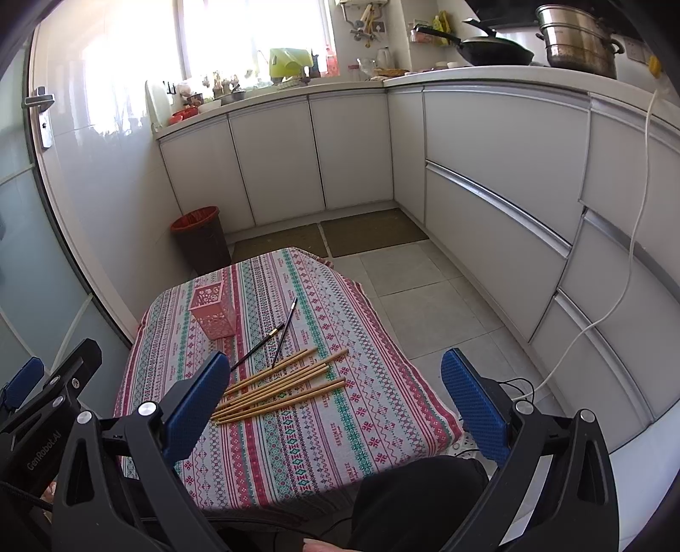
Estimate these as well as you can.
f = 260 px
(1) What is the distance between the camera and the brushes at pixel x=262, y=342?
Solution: approximately 51.6 centimetres
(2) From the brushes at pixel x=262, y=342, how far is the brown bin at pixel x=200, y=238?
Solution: approximately 81.8 centimetres
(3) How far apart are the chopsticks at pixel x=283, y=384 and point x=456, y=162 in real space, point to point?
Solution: approximately 84.5 centimetres
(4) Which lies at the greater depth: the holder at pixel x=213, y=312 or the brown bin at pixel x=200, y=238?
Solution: the brown bin
